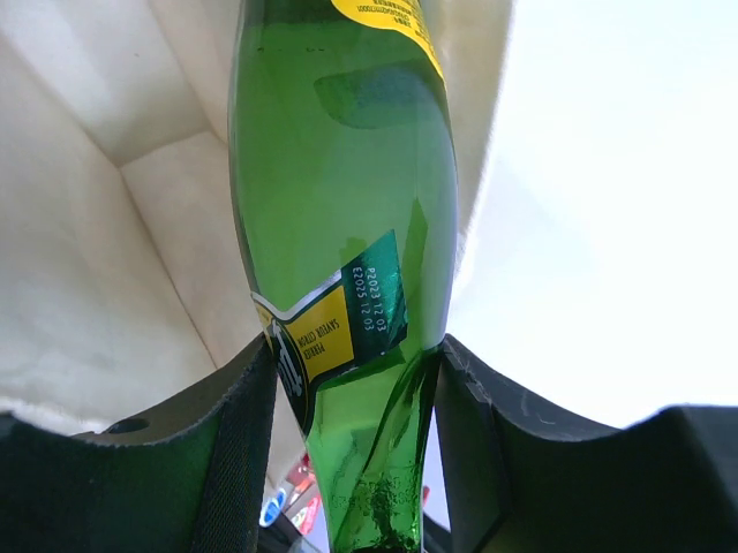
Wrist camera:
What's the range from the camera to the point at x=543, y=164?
0.536 meters
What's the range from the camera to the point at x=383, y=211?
0.108 meters
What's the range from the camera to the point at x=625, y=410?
0.839 meters
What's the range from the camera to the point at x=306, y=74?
0.105 meters
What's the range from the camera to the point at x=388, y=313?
0.110 meters
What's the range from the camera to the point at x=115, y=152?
0.341 meters
